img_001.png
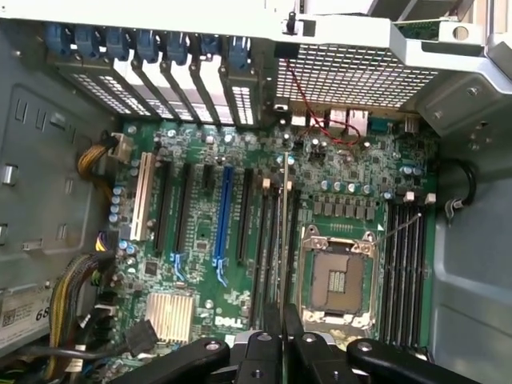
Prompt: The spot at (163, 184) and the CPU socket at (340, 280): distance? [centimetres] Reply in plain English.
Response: Somewhere around 19.9 cm.

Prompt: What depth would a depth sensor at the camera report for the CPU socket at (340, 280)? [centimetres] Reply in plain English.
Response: Roughly 30.5 cm.

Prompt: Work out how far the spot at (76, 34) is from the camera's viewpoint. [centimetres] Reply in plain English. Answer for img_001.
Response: 20.4 cm or so.

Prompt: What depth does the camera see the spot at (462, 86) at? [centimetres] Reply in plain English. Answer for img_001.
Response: 20.6 cm from the camera.

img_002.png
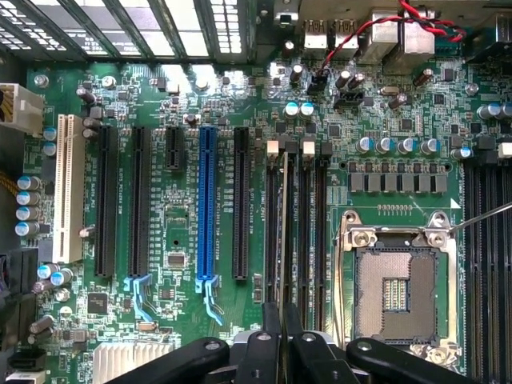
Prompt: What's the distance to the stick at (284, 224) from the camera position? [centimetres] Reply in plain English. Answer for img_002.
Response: Roughly 18.9 cm from the viewpoint.

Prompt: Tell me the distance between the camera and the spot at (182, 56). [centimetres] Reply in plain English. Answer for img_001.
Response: The spot at (182, 56) sits about 20.7 cm away.

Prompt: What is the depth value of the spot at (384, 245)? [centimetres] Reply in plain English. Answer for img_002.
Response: It's roughly 19.4 cm from the lens.

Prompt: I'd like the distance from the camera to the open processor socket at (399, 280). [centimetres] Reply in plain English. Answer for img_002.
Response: Close to 19.3 cm.

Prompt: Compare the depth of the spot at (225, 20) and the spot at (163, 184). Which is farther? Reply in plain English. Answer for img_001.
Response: That's the spot at (163, 184).

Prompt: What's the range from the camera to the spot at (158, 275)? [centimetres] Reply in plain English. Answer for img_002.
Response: 19.2 cm or so.

